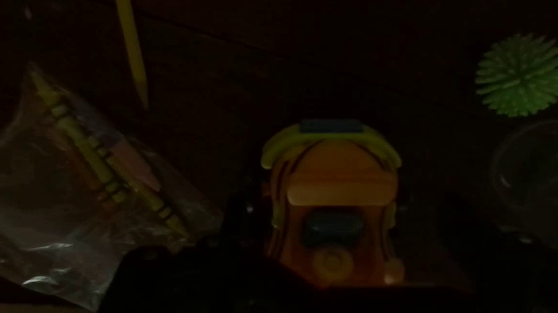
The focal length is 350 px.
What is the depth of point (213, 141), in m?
0.211
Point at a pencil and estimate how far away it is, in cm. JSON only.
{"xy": [130, 35], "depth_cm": 18.6}
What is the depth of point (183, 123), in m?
0.207
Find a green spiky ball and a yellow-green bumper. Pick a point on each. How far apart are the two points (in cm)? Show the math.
Green spiky ball: pixel (523, 74), depth: about 17.2 cm
Yellow-green bumper: pixel (381, 148), depth: about 17.1 cm
Difference across the image: about 7.8 cm
Depth difference = 17.2 - 17.1 = 0.1 cm
Straight-line distance = sqrt(difference across the image^2 + depth difference^2) = sqrt(7.8^2 + 0.1^2) = 7.8 cm
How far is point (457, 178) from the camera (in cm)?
21.9
